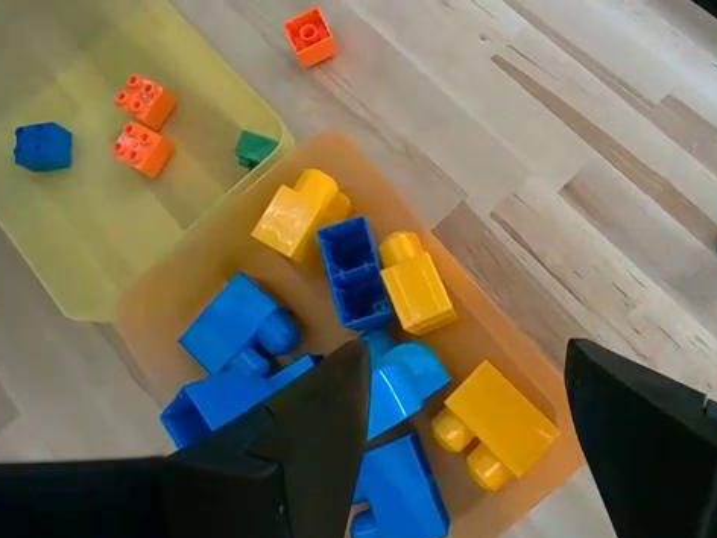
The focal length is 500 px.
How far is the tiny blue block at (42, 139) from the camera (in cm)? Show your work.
True size ≈ 3.7 cm
Edges: (42, 123), (42, 170)
Size in the image = 170 - 123 = 47 px
Depth = focal length · true size / size in the image = 500 · 3.7 / 47 = 39.4 cm
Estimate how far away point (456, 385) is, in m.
0.333
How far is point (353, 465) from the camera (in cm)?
9.1
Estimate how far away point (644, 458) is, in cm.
7.5
